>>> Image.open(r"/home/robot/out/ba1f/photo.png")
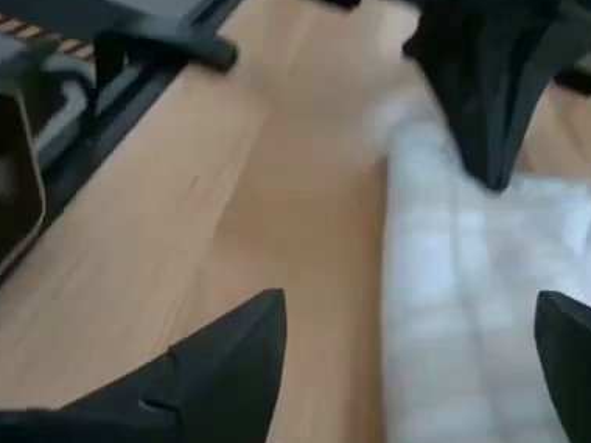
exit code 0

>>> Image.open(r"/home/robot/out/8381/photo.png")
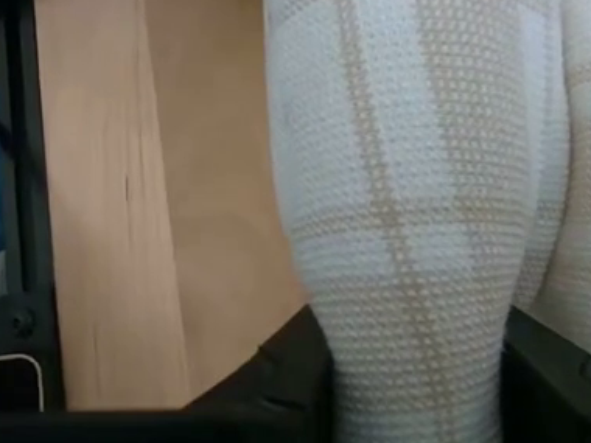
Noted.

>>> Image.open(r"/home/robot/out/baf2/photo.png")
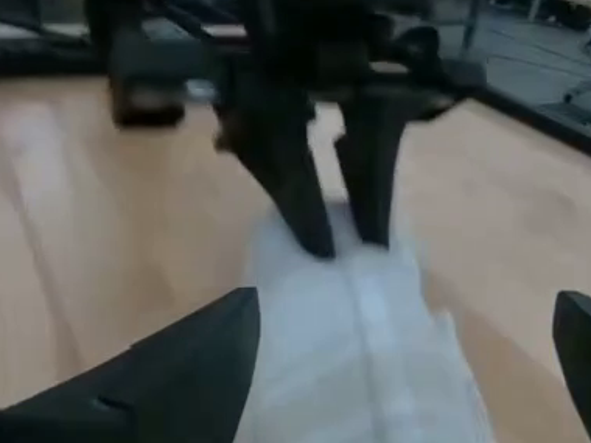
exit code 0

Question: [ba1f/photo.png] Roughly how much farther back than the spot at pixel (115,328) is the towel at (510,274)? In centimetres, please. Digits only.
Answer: 3.2

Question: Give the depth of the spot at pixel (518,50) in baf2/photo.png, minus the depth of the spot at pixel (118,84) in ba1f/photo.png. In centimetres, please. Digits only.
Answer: 347.5

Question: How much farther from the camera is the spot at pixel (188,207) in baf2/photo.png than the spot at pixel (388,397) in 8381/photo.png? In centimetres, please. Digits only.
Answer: 27.0

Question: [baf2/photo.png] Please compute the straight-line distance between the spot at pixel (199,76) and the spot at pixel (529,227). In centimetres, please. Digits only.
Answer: 26.8

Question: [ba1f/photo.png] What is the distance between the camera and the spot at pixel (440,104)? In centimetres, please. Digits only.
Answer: 22.3

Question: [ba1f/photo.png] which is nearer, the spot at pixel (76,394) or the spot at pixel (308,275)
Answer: spot at pixel (76,394)

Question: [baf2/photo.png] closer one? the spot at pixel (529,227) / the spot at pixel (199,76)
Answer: spot at pixel (199,76)

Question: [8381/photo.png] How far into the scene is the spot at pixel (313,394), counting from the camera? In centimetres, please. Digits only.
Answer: 6.3

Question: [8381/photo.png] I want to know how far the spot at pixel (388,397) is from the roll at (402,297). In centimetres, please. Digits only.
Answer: 1.5

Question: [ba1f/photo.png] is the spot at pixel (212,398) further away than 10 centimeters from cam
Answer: no

